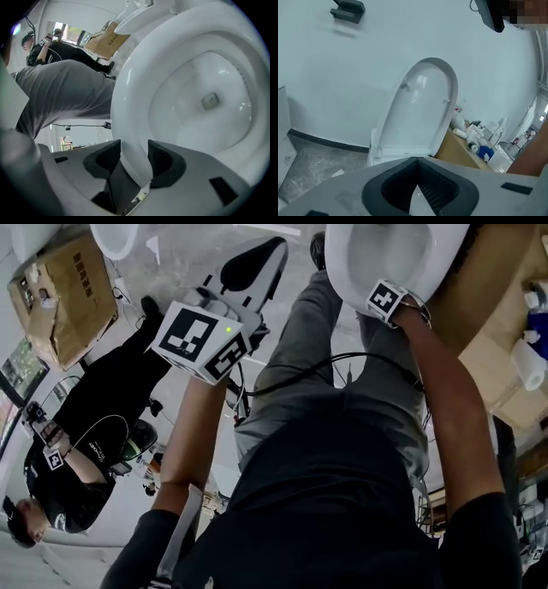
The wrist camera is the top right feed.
the spot at 336,87 range from camera: 52 cm
Distance (the spot at 449,101, the lid at pixel 422,108): 17 cm
the lid at pixel 422,108 depth estimate: 47 cm
depth of the spot at 437,77: 44 cm
